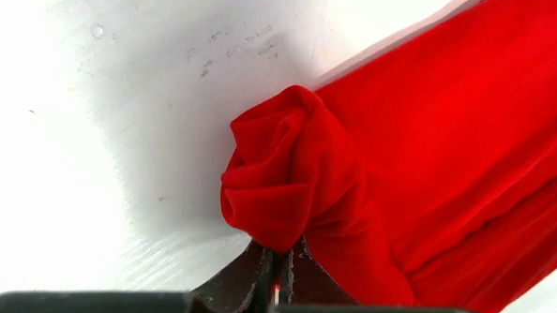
Sideways adjustment for the red cloth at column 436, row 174? Measure in mm. No need to be exact. Answer in JSON. Use signs: + is left.
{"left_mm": -69}

